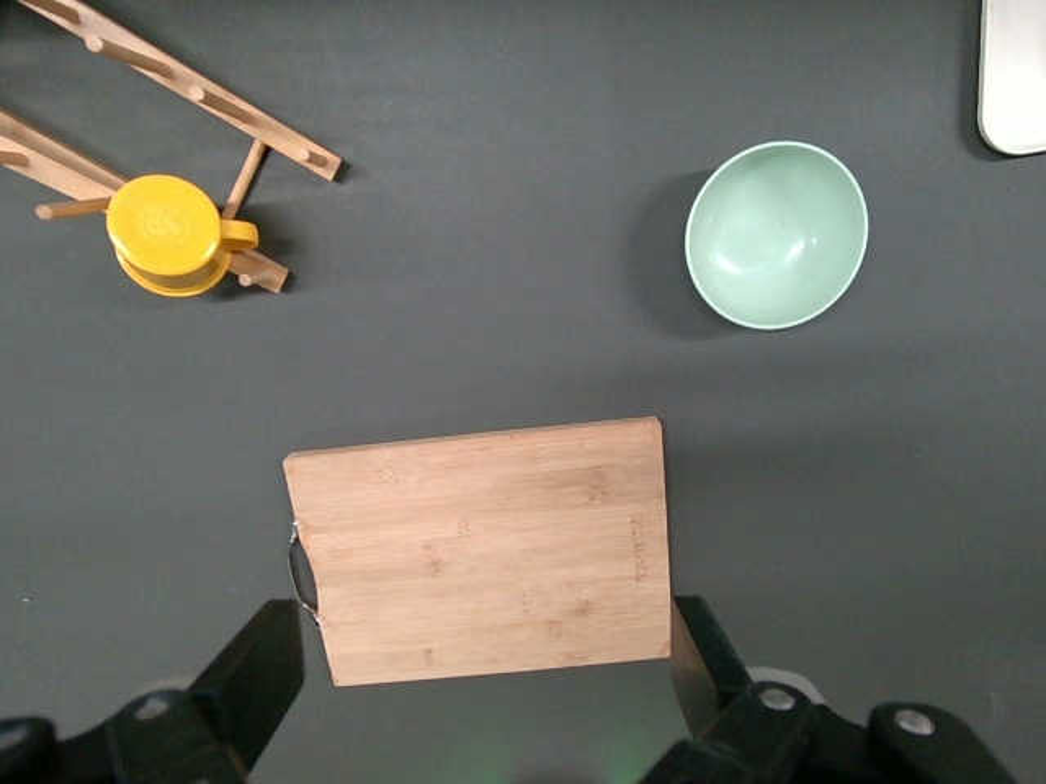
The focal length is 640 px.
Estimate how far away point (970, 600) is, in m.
0.602
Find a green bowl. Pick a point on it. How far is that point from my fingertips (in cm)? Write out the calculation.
Where the fingertips would meet: at (488, 638), depth ~ 16.4 cm
Green bowl: at (778, 219), depth ~ 49.9 cm
Ahead = object depth - fingertip depth = 49.9 - 16.4 = 33.5 cm
Right of the fingertips ~ 20.9 cm
Down from the fingertips ~ -20.4 cm
Total distance = sqrt(ahead**2 + right**2 + down**2) = sqrt(33.5**2 + 20.9**2 + (-20.4)**2) = 44.4 cm
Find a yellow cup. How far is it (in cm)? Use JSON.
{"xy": [169, 232], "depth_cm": 41.2}
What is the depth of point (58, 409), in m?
0.554
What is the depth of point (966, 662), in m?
0.619
